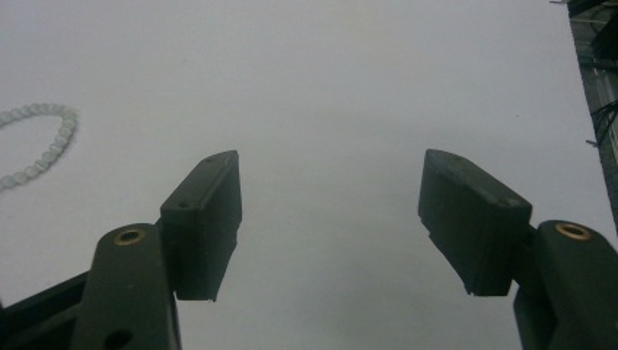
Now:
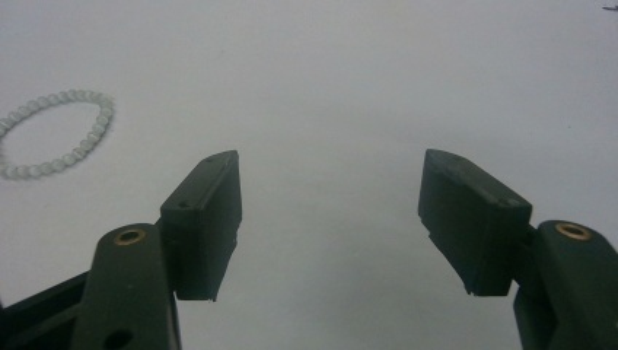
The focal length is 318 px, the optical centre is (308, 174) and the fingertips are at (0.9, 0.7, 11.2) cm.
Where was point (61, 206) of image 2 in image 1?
[24, 218]
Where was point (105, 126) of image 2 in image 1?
[68, 137]
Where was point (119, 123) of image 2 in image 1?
[82, 135]
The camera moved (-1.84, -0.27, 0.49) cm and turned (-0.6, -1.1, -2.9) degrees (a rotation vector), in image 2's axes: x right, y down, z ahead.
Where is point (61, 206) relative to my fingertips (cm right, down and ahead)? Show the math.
Same point in image 1: (24, 218)
Lens distortion: small
With the camera's turn undone = (24, 218) rotated by (0.6, 1.1, 2.9) degrees = (33, 200)
Parallax in x = 33 − 61 = -28 px
Pixels from centre = 33 − 308 = -275 px
Depth = (focal length × move right − pixels from centre × move ahead) / parallax = (318 × (-1.84) − (-275) × 0.49) / (-28) = (-585.12 − (-134.75)) / (-28) = -450.37 / (-28) = 16.1 cm
Right of the camera = (x − centre x) × depth / focal length = (61 − 308) × 16.1 / 318 = -12.5 cm
Down from the camera = (y − centre y) × depth / focal length = (206 − 174) × 16.1 / 318 = 1.6 cm
From the fingertips = (right, down, depth) − fingertips = (-12.5, 1.6, 16.1) − (0.9, 0.7, 11.2) = (-13.4, 0.9, 4.9) cm
Is that point where the fingertips would close? no
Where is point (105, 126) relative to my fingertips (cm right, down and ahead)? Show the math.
Same point in image 1: (68, 137)
Lens distortion: small
With the camera's turn undone = (68, 137) rotated by (0.6, 1.1, 2.9) degrees = (79, 122)
Parallax in x = 79 − 105 = -26 px
Pixels from centre = 79 − 308 = -229 px
Depth = (focal length × move right − pixels from centre × move ahead) / parallax = (318 × (-1.84) − (-229) × 0.49) / (-26) = (-585.12 − (-112.21)) / (-26) = -472.91 / (-26) = 18.2 cm
Right of the camera = (x − centre x) × depth / focal length = (105 − 308) × 18.2 / 318 = -11.6 cm
Down from the camera = (y − centre y) × depth / focal length = (126 − 174) × 18.2 / 318 = -2.7 cm
From the fingertips = (right, down, depth) − fingertips = (-11.6, -2.7, 18.2) − (0.9, 0.7, 11.2) = (-12.5, -3.4, 7.0) cm
Is that point where the fingertips would close? no
